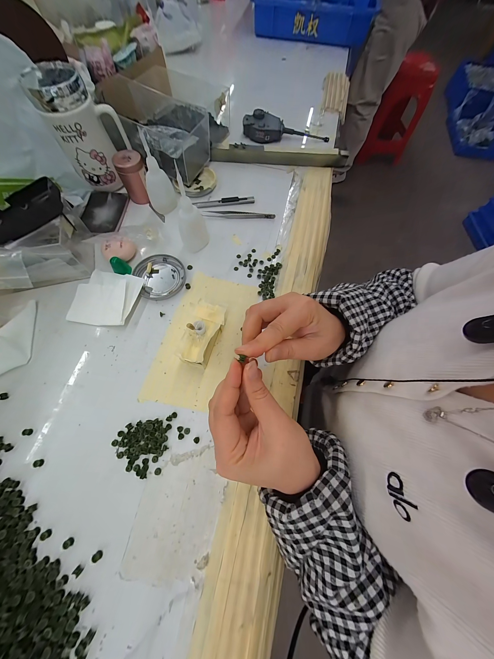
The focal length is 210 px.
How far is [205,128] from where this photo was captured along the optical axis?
1.279ft

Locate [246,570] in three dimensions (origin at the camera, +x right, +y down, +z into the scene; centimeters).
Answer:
(0.0, 23.6, 20.7)

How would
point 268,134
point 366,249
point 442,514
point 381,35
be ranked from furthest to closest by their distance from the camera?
point 366,249, point 381,35, point 268,134, point 442,514

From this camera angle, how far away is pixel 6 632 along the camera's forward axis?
0.179 metres

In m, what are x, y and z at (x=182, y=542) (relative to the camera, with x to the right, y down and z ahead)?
(-0.067, 0.221, 0.218)

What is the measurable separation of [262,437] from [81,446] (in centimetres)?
22.8

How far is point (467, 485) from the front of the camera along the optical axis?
12.3 cm

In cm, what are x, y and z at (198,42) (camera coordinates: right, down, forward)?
(-14.2, -83.5, 61.2)

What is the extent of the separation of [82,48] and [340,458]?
726 mm

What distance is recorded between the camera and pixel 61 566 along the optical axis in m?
0.207

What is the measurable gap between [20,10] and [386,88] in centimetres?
164.2

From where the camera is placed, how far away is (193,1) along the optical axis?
653 millimetres

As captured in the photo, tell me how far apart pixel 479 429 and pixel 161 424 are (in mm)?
286

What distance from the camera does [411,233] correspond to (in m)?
1.616

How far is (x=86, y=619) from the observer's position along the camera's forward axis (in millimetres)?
196

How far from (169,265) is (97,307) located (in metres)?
0.120

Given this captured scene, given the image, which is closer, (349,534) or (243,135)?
(349,534)

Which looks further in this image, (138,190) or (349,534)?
(138,190)

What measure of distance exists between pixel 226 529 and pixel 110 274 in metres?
0.364

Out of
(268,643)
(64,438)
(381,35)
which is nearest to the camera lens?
(268,643)

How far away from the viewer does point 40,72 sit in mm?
278

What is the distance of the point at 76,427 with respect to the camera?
25.5 centimetres

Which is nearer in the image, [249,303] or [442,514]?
[442,514]
